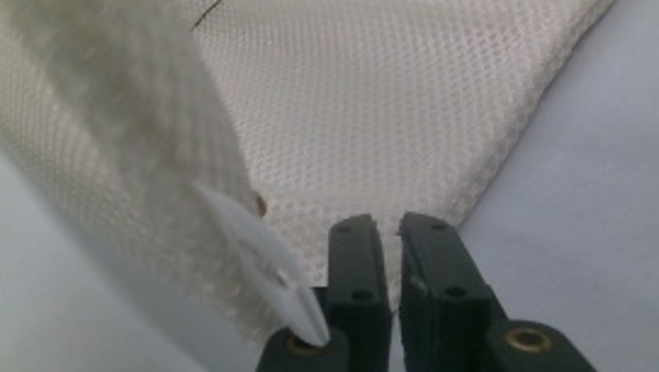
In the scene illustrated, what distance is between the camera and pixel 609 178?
15.6 centimetres

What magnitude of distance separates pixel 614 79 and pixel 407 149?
74mm

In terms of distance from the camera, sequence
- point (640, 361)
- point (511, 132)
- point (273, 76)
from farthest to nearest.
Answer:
point (273, 76) > point (511, 132) > point (640, 361)

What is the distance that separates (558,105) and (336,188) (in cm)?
8.0

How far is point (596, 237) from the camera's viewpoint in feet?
0.477

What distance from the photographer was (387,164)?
180 millimetres

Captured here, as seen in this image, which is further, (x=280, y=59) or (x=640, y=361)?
(x=280, y=59)

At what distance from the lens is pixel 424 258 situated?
0.088 m

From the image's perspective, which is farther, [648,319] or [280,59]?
[280,59]

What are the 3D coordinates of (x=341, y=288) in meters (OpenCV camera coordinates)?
(0.002, 0.016, 0.082)

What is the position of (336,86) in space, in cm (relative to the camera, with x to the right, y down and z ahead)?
(0.3, -4.0, 21.8)

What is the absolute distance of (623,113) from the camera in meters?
0.169

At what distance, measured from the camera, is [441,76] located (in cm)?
19.6

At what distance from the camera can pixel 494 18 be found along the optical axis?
0.200m

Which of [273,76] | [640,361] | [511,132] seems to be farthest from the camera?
[273,76]

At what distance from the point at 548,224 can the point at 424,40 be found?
3.67 inches

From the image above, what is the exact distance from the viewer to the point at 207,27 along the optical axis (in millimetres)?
295

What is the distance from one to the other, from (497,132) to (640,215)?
0.157 feet

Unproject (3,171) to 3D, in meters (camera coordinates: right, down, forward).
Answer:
(-0.184, -0.008, 0.302)

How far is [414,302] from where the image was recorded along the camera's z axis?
8.7cm

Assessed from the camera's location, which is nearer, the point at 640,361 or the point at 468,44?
the point at 640,361

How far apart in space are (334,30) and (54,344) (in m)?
0.173

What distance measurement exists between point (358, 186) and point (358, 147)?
0.019 meters
